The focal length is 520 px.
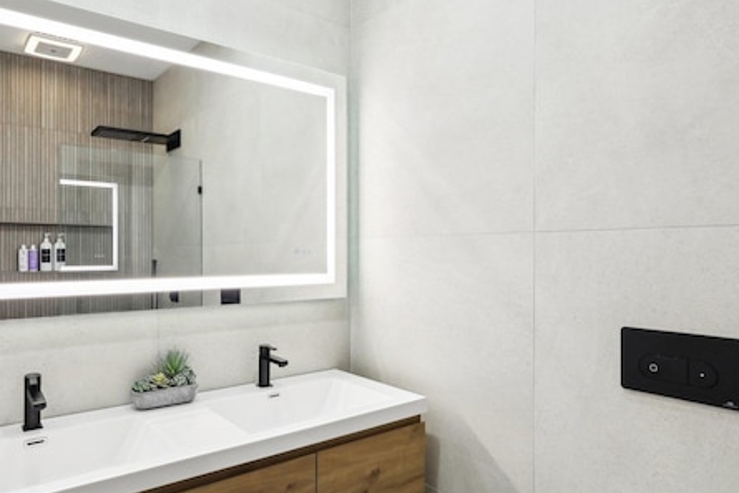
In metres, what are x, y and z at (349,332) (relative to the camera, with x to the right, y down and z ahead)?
(-0.09, 0.36, 2.14)

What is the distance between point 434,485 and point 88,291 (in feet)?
4.23

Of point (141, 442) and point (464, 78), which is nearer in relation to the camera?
point (141, 442)

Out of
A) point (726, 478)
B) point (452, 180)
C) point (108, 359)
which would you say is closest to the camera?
point (726, 478)

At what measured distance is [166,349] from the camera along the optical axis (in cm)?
161

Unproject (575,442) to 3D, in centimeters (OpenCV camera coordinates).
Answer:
(54, 52, 144)

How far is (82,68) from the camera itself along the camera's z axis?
1441 millimetres

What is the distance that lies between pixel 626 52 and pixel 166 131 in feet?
4.25

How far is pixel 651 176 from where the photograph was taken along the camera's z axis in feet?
4.30

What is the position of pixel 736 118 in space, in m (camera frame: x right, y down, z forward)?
(0.77, -0.27, 1.19)

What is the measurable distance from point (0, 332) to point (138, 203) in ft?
1.67

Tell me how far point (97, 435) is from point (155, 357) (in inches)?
11.7

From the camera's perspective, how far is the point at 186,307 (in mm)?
1656

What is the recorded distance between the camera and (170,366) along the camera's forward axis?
5.13ft

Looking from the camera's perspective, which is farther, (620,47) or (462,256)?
(462,256)

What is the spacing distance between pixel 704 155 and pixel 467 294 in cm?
73

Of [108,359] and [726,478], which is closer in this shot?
[726,478]

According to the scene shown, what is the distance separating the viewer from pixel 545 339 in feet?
4.95

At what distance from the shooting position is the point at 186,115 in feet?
5.42

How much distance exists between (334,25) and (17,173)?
1.32 metres

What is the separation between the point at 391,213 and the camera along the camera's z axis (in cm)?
198

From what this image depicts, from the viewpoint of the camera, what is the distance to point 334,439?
144cm

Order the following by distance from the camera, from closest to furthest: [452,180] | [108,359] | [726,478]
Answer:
1. [726,478]
2. [108,359]
3. [452,180]
